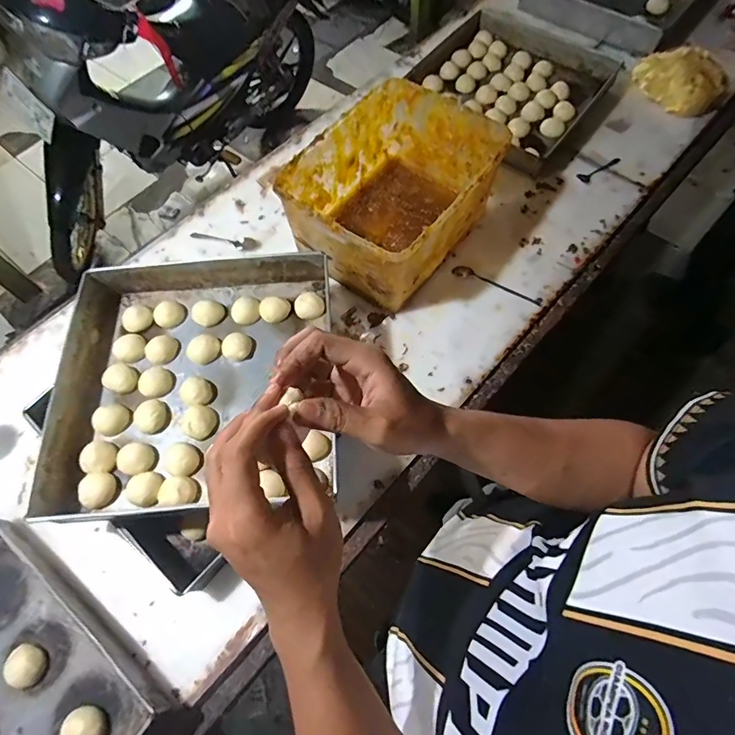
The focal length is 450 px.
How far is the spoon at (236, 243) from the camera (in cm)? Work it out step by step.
Edge pixels: (190, 237), (259, 244)
Physical span across the view ≈ 14.6 cm
Span in pixels = √((259 - 190)² + (244 - 237)²) = 69 px
Distance from the camera = focal length · physical span / span in pixels = 450 · 14.6 / 69 = 95.2 cm
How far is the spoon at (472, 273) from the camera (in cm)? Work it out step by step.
Edge pixels: (453, 268), (541, 301)
Physical span across the view ≈ 18.2 cm
Span in pixels = √((541 - 453)² + (301 - 268)²) = 94 px
Distance from the camera = focal length · physical span / span in pixels = 450 · 18.2 / 94 = 87.1 cm
